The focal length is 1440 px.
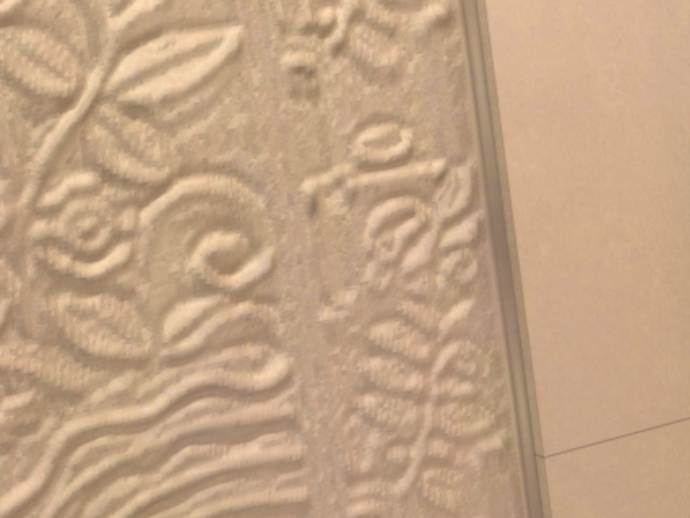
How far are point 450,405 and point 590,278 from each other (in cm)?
18

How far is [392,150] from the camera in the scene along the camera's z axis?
133 centimetres

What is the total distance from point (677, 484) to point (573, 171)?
33cm

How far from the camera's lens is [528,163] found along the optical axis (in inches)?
53.4

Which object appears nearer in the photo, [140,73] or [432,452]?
[140,73]

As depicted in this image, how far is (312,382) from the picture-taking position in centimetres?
131

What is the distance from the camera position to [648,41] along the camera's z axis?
4.60 ft

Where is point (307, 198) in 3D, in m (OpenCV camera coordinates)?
(-0.03, -0.05, 1.29)

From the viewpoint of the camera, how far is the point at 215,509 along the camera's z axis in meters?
1.28

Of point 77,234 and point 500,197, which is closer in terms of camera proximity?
point 77,234

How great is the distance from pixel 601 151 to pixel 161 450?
50 centimetres

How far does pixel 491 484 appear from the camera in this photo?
139cm

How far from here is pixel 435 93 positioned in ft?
4.40

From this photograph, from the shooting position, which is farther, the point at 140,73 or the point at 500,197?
the point at 500,197

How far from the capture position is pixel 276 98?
128 centimetres

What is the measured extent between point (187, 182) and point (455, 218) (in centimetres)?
26

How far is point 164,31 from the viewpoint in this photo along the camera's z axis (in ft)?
4.05

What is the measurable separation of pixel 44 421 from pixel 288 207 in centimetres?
29

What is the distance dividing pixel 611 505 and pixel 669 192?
309mm

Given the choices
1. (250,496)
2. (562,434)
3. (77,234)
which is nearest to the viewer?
(77,234)

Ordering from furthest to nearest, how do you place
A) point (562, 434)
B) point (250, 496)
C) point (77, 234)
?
point (562, 434) → point (250, 496) → point (77, 234)

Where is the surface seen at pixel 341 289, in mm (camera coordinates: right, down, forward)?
(-4, 28, 1317)

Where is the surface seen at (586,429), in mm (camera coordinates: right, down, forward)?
(231, 164, 1404)
